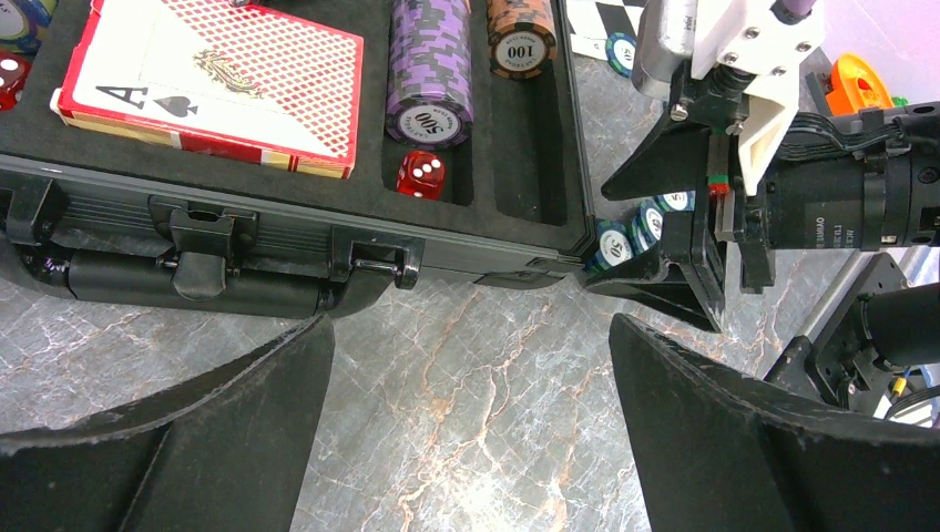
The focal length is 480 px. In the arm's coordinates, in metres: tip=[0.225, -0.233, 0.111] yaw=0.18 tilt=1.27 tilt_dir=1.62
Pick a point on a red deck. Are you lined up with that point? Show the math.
Red deck: at (211, 83)
Where the gripper would land if lowered vertically: (389, 372)
Gap right in the picture ≈ -0.088 m
Gap up in the picture ≈ 0.084 m
Picture right, in the arm's axes = (cos(yaw), sin(yaw)) = (cos(0.18), sin(0.18)) = (0.984, 0.179)
Picture up, in the arm's axes = (-sin(yaw), cos(yaw)) = (-0.179, 0.984)
Move = gap right × picture right + gap up × picture up = -0.088 × (0.984, 0.179) + 0.084 × (-0.179, 0.984) = (-0.102, 0.067) m
Target = tip + move = (0.225, -0.233) + (-0.102, 0.067) = (0.123, -0.166) m
Length of the move = √((-0.102)² + 0.067²) = 0.122 m
Lined up (within 0.02 m)? 0.122 ≥ 0.02, so no
